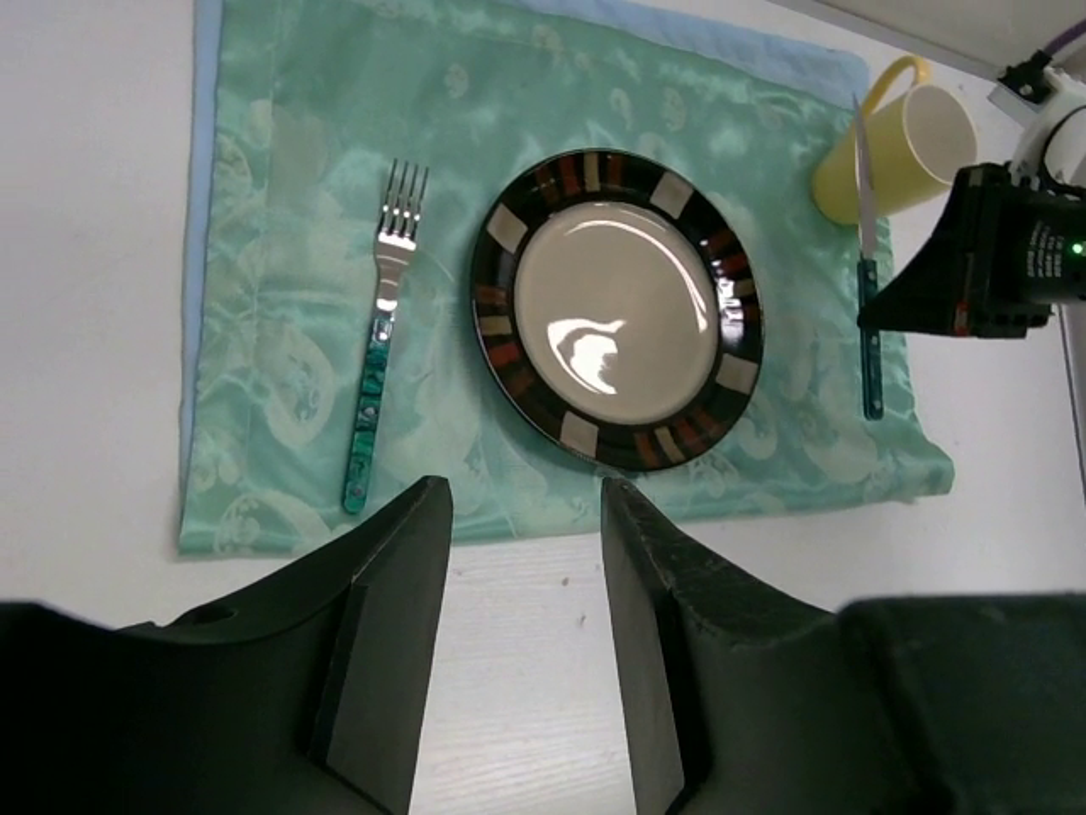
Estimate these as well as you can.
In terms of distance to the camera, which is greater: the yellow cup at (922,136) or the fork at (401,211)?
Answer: the yellow cup
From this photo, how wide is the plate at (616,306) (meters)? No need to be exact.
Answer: 0.22 m
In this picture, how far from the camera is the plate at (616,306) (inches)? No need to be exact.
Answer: 18 in
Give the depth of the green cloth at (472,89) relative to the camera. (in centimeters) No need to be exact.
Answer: 44 cm
